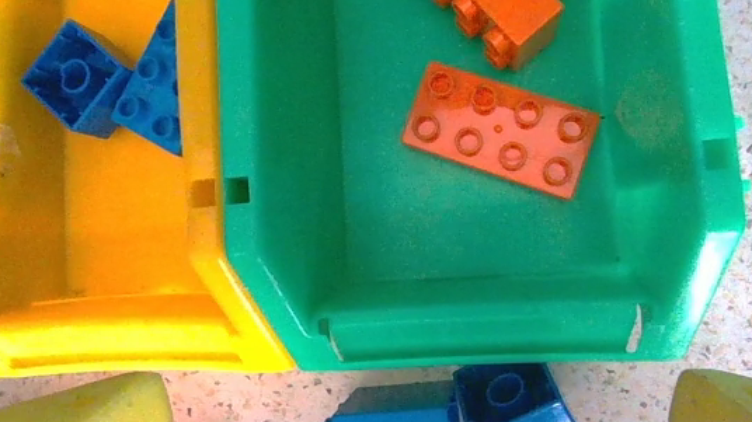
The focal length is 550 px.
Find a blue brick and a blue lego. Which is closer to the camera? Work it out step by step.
Blue brick: pixel (518, 421), depth ≈ 16.4 cm
Blue lego: pixel (76, 77), depth ≈ 21.1 cm
Comparison: 16.4 < 21.1
Closer: blue brick
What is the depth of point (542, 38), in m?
0.18
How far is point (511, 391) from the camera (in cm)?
18.0
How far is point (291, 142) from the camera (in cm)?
15.8
